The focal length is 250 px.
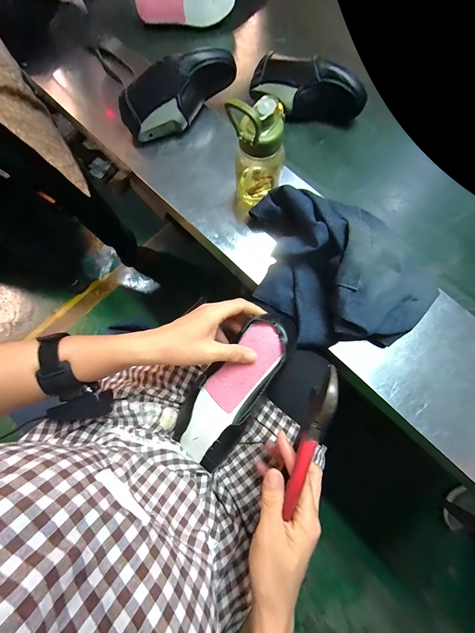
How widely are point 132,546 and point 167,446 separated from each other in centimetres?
15.0

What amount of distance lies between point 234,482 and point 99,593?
21.2cm

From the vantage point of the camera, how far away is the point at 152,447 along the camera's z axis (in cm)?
32.9

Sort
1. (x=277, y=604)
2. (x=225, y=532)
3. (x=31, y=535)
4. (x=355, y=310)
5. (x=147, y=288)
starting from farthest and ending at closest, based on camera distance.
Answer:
1. (x=147, y=288)
2. (x=355, y=310)
3. (x=225, y=532)
4. (x=277, y=604)
5. (x=31, y=535)

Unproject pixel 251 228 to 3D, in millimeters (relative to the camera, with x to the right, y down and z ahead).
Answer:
(31, -194, 547)

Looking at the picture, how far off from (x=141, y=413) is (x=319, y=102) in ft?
2.484

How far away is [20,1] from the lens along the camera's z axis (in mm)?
599

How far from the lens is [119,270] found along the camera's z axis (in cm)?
128.4

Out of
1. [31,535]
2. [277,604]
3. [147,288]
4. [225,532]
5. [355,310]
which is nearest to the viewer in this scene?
[31,535]

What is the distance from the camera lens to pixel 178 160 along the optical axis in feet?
1.859

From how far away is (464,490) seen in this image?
98.9cm

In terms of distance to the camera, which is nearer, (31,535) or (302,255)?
(31,535)

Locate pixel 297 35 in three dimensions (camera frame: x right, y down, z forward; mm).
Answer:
(212, -992, 876)

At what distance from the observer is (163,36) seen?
0.706 metres

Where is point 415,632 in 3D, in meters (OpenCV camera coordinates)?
(0.697, 1.240, 0.975)

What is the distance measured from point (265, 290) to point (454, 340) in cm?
36.7

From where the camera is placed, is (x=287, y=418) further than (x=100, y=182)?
No

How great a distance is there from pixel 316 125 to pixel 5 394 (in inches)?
31.40

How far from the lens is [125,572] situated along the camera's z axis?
0.577 ft

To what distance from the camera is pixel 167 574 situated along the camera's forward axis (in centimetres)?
18.9

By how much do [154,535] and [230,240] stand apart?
46.1cm

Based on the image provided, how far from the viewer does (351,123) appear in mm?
612

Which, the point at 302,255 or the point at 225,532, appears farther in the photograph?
the point at 302,255
